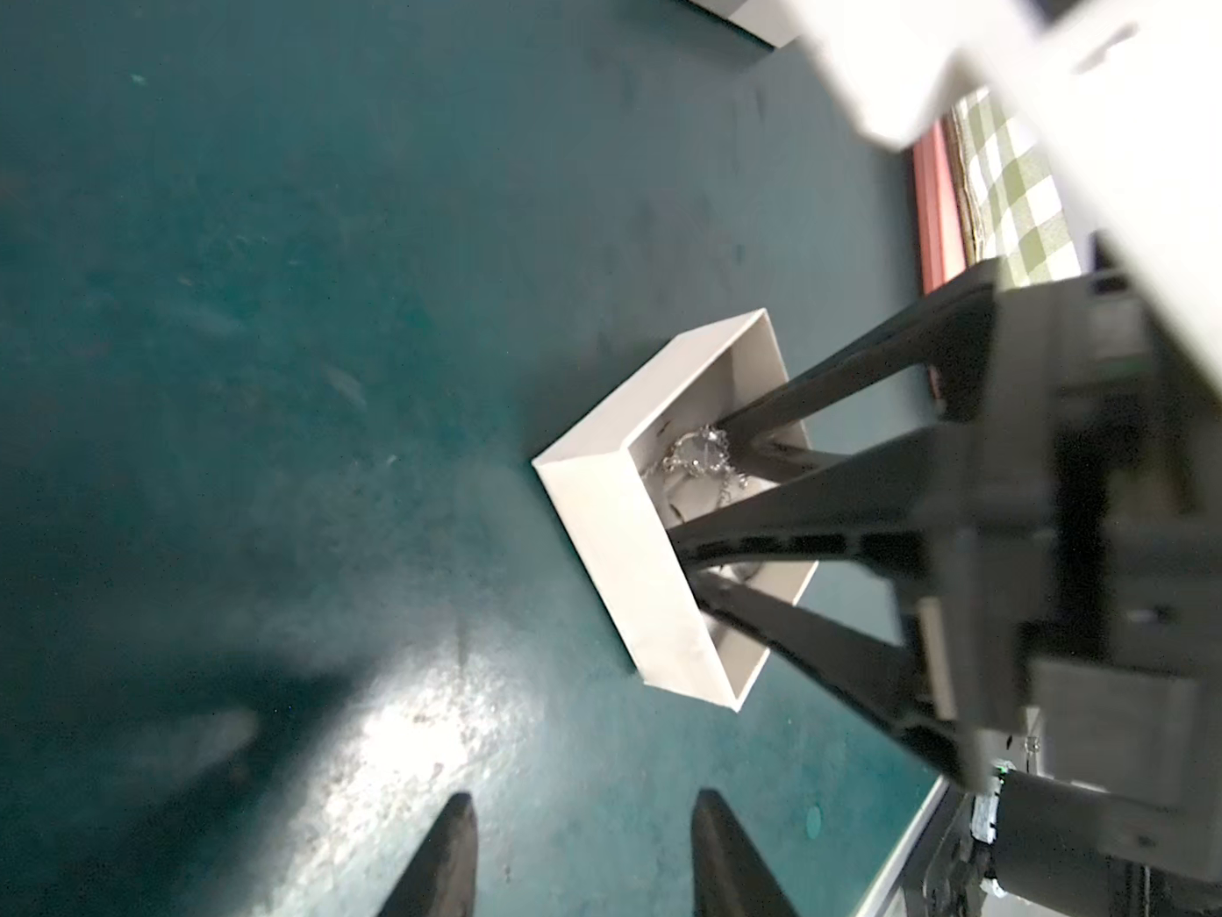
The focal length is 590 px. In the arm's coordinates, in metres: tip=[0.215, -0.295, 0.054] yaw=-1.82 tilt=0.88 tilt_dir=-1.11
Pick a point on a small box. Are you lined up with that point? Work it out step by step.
Small box: at (675, 376)
Spot straight below the gripper: (445, 756)
Offset right in the image ~ 0.054 m
Offset up in the image ~ 0.083 m
Image right, in the arm's axes = (cos(yaw), sin(yaw)) = (cos(-1.82), sin(-1.82)) = (-0.247, -0.969)
Image up, in the arm's axes = (-sin(yaw), cos(yaw)) = (0.969, -0.247)
Move = offset right * image right + offset up * image up = 0.054 * (-0.247, -0.969) + 0.083 * (0.969, -0.247) = (0.067, -0.073) m
Goal = tip + move = (0.215, -0.295) + (0.067, -0.073) = (0.282, -0.368) m
Length of the move = sqrt(0.067**2 + (-0.073)**2) = 0.099 m
Lined up (within 0.02 m)? 0.099 >= 0.02, so no
